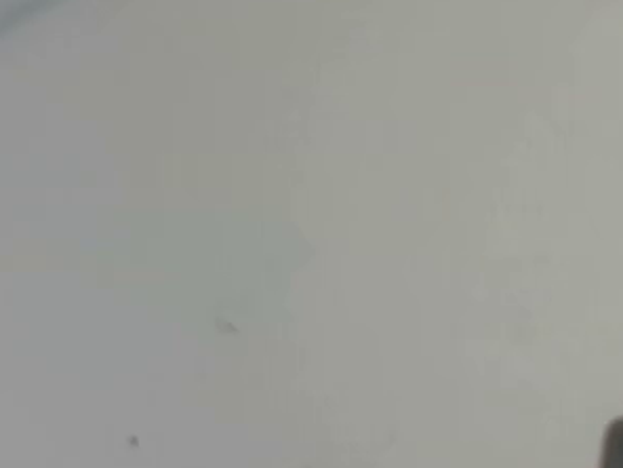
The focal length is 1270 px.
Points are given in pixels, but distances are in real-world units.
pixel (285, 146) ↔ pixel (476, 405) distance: 6.9 in
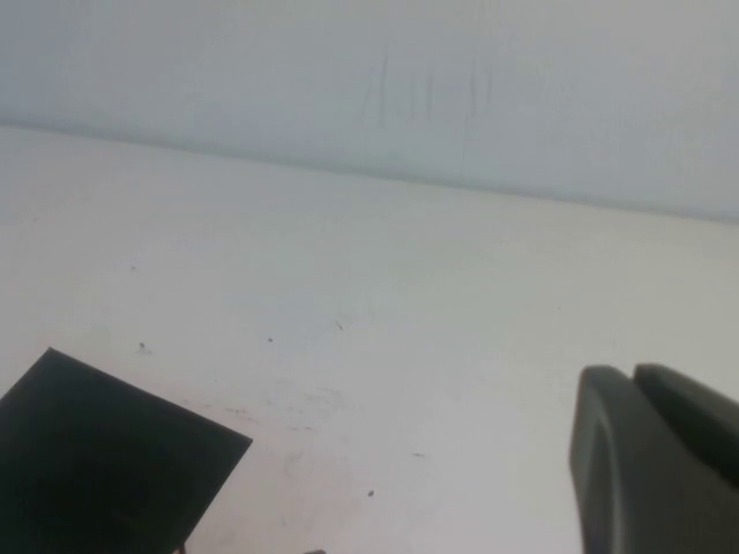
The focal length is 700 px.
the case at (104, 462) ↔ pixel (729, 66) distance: 24.8 in
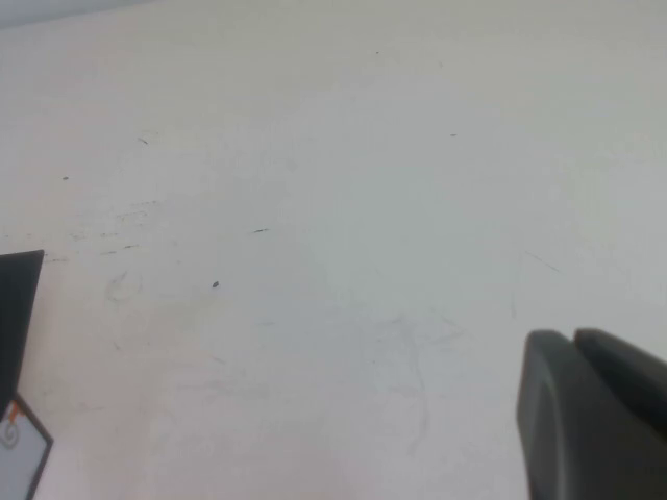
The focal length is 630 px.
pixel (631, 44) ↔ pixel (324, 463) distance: 15.1 in
